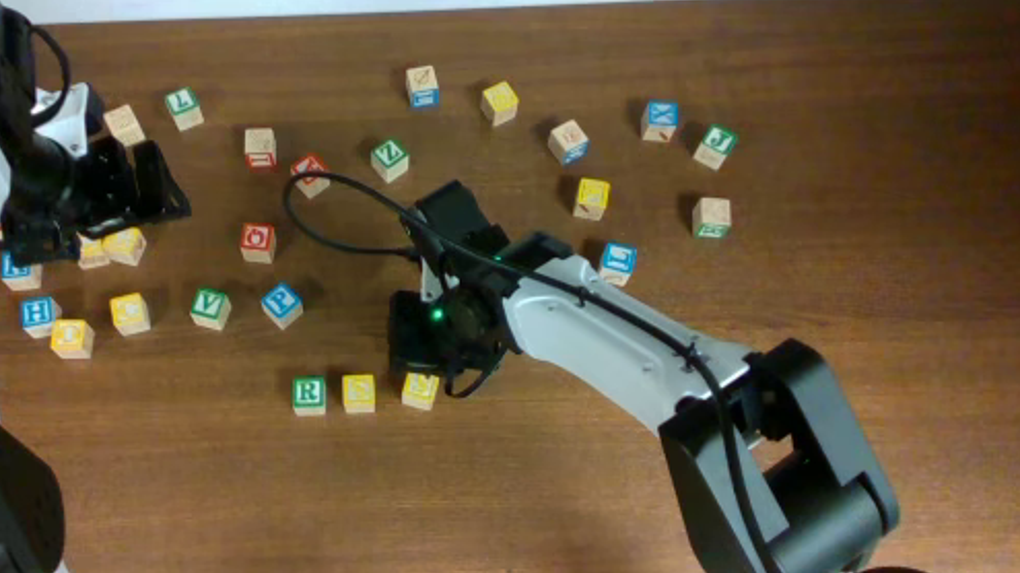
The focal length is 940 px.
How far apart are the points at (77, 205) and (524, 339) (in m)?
0.341
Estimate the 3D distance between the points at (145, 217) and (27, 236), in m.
0.091
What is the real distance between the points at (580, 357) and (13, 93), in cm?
38.7
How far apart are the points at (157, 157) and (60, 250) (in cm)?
12.6
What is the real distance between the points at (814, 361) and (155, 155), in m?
0.499
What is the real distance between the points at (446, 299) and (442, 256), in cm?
5.6
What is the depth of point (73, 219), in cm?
70.5
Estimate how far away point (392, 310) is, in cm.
81.5
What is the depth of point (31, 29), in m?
0.669
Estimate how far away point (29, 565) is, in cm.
49.0
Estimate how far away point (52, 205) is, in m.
0.677
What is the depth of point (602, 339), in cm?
56.1
